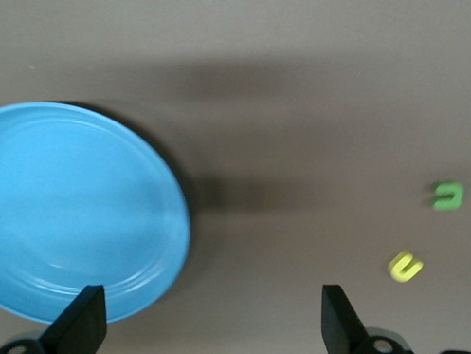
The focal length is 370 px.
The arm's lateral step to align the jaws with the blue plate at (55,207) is 14.1 cm to the left.
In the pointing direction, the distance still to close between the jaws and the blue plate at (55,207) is 13.9 cm.
